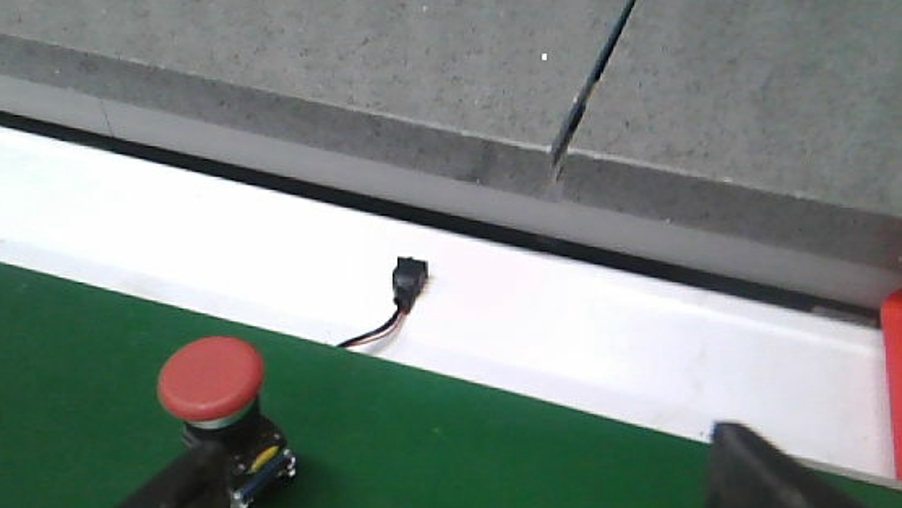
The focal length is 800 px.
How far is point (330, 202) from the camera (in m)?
0.60
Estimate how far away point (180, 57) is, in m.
0.56
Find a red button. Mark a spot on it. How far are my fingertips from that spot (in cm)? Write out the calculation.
Where the fingertips would meet: at (479, 494), depth ≈ 11.7 cm
Red button: at (210, 378), depth ≈ 27.9 cm
Forward = object depth - fingertip depth = 27.9 - 11.7 = 16.2 cm
Right of the fingertips ≈ -9.0 cm
Down from the fingertips ≈ 0.4 cm
Distance = √(forward² + right² + down²) = √(16.2² + (-9.0)² + 0.4²) = 18.5 cm
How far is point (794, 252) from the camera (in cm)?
48.6
